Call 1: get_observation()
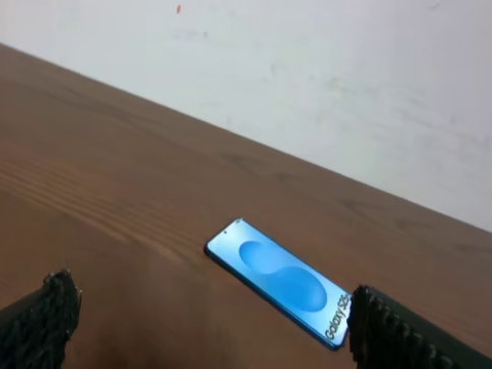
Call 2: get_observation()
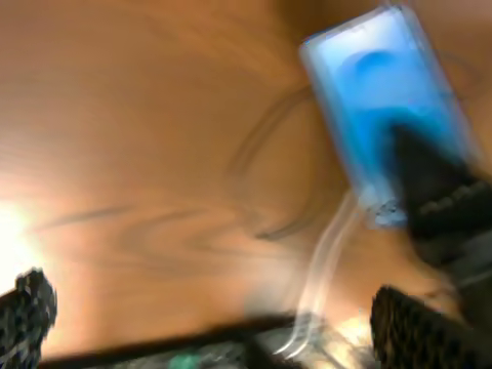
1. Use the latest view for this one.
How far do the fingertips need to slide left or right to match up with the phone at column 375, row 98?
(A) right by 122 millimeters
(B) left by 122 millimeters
(A) right by 122 millimeters
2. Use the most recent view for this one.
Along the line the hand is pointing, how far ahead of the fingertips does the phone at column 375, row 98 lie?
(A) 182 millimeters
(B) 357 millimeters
(A) 182 millimeters
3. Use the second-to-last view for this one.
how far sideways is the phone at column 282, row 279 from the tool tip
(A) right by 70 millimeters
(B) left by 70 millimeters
(A) right by 70 millimeters
